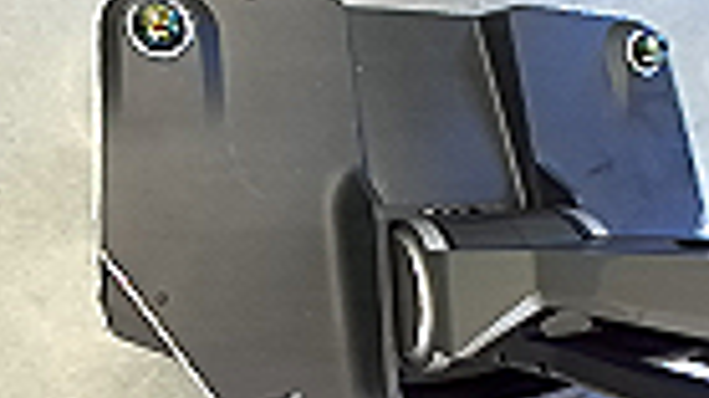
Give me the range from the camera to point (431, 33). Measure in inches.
Roughly 21.4 inches from the viewpoint.
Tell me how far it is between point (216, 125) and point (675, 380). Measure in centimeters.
My estimate is 36.6 centimeters.
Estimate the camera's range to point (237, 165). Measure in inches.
Depth: 15.9 inches.
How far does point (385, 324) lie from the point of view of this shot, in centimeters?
37.3 centimeters or so.
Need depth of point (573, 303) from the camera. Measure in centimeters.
Roughly 25.6 centimeters.
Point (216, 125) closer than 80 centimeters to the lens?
yes
